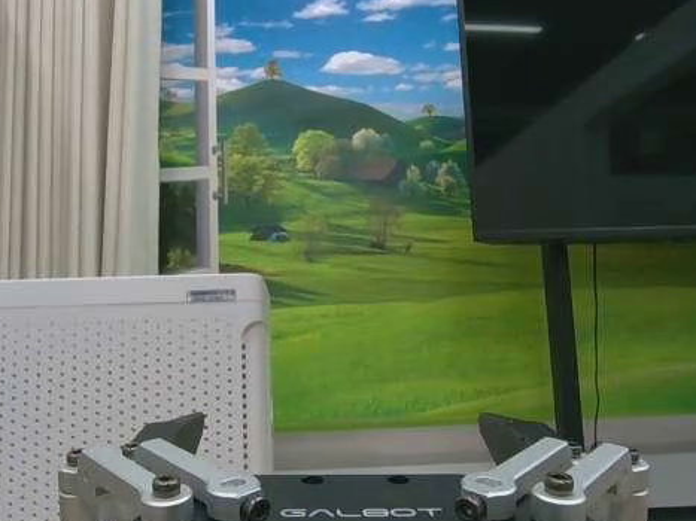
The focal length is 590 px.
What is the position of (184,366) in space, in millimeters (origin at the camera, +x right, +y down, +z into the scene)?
(-232, 151, 812)

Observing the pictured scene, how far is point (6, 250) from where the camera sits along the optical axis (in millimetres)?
1185

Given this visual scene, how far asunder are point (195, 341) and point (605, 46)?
3.287 ft

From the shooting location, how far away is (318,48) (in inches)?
58.23

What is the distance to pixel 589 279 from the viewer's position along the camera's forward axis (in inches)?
55.68

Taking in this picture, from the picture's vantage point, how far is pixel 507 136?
1.178m

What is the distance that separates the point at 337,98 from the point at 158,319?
0.834 metres

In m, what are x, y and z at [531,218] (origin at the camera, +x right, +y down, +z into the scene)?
(0.351, -0.081, 1.159)

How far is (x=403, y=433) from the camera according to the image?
52.16 inches

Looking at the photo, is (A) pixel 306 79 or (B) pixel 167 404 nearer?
(B) pixel 167 404

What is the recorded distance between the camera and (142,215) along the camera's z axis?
4.115ft

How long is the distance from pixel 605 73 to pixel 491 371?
0.672 m

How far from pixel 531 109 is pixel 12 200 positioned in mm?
1083

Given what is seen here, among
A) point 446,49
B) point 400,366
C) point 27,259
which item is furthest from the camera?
point 446,49

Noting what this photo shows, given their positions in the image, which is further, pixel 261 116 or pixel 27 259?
pixel 261 116

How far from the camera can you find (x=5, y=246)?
3.890 ft

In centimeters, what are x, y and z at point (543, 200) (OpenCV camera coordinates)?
(37.6, -11.6, 116.7)

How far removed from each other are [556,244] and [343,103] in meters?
0.602

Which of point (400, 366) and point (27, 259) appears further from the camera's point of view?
point (400, 366)

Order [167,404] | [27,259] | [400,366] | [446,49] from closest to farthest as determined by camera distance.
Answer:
[167,404], [27,259], [400,366], [446,49]

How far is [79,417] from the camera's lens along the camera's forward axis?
788mm

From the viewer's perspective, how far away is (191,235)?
54.16 inches

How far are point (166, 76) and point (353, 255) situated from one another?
64.2cm
